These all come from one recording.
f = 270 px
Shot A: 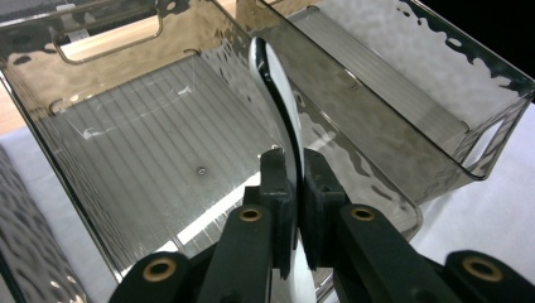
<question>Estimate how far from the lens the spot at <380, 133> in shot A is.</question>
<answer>22.6 centimeters</answer>
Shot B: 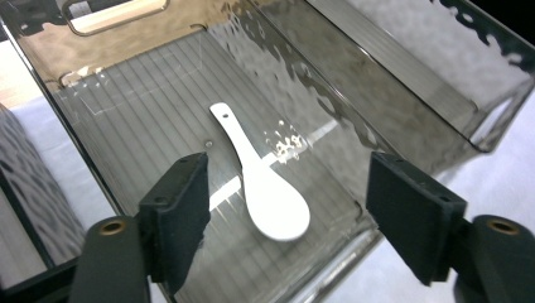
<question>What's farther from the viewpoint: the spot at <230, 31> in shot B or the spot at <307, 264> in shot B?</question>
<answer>The spot at <230, 31> in shot B</answer>
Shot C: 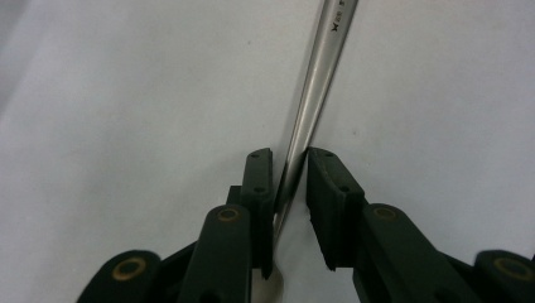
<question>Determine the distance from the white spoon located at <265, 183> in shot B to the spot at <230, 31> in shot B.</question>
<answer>15.0 centimeters</answer>
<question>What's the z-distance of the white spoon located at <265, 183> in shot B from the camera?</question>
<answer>21.6 centimeters</answer>
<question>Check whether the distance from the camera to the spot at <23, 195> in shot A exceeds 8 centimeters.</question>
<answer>Yes</answer>
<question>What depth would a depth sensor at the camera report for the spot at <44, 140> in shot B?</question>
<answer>21.3 centimeters</answer>
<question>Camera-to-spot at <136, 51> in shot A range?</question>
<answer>25.2 centimeters</answer>
